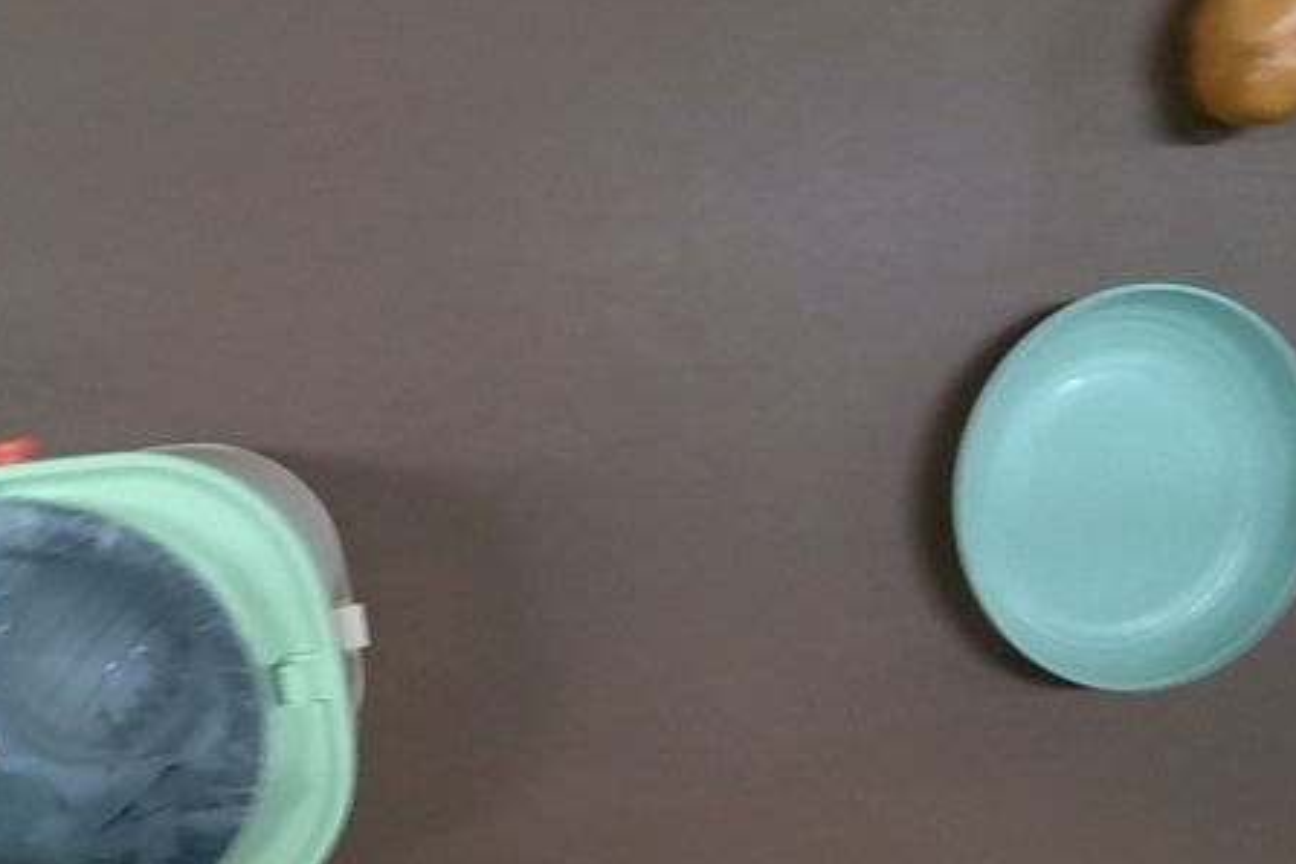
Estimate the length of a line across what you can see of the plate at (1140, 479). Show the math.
Physical size ≈ 19.9 cm
Edges: (1143, 285), (1143, 688)
Size in the image = 688 - 285 = 403 px
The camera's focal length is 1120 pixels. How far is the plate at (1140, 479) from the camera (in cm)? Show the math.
Depth = focal length × physical size / size in the image = 1120 × 19.9 / 403 = 55.3 cm
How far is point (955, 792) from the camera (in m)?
0.574
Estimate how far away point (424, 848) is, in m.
0.539
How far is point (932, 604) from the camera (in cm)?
55.8
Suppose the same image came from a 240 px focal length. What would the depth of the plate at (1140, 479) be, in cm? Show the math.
Depth = focal length × physical size / size in the image = 240 × 19.9 / 403 = 11.9 cm
